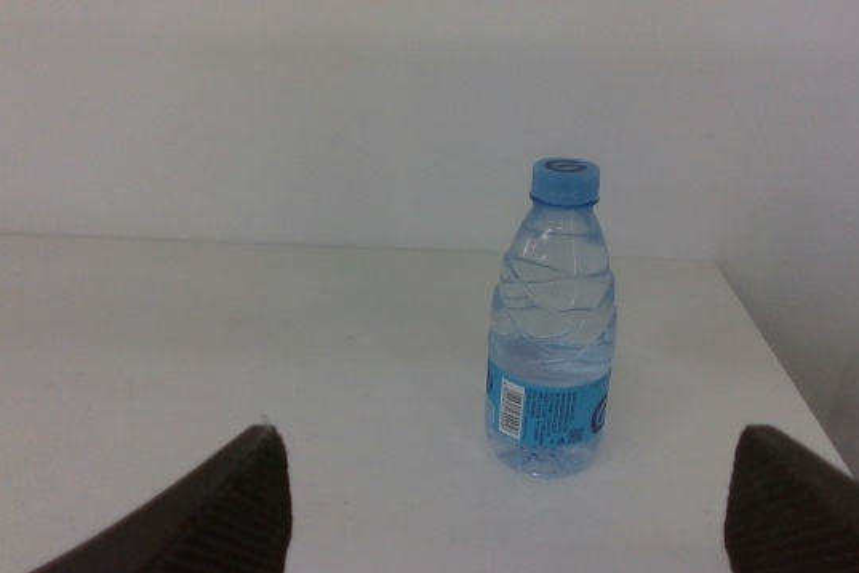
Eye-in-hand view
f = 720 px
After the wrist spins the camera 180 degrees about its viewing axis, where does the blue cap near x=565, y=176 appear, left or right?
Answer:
left
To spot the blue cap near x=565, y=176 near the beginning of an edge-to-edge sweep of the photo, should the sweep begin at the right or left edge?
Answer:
right
